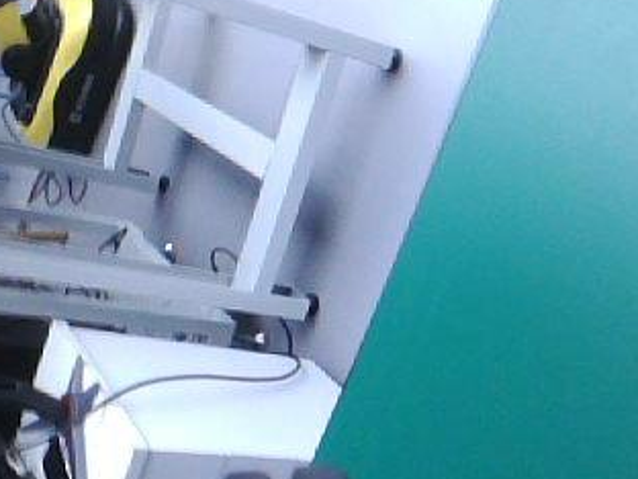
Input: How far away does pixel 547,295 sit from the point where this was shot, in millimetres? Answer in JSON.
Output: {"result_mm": 554}
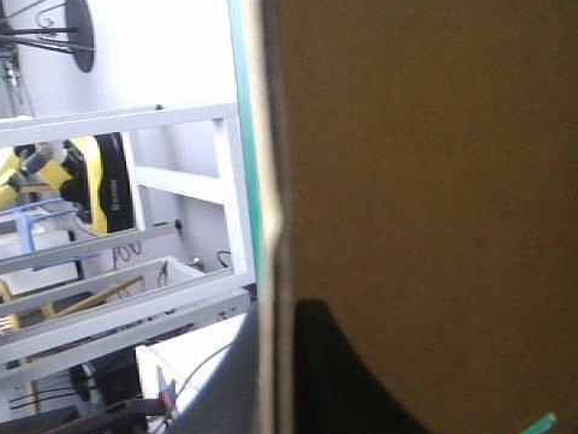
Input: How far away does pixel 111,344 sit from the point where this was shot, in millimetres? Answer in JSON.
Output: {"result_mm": 2070}
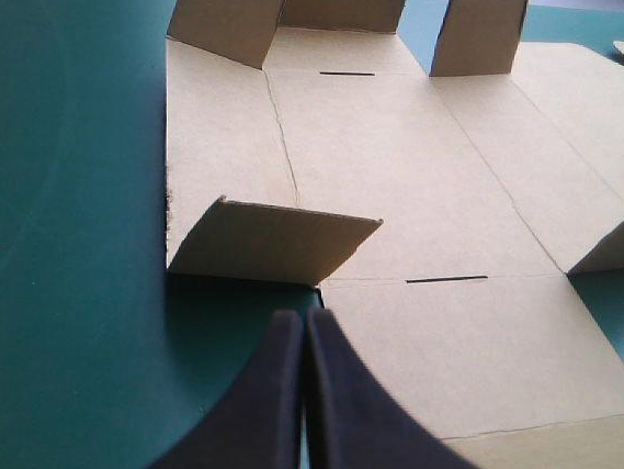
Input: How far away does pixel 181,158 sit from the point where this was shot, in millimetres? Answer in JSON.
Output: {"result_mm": 413}
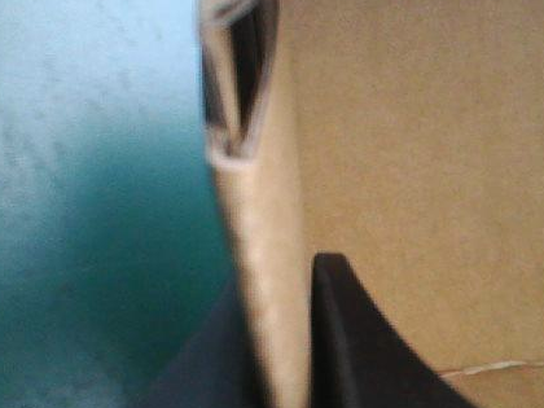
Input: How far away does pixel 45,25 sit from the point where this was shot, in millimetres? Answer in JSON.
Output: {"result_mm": 253}
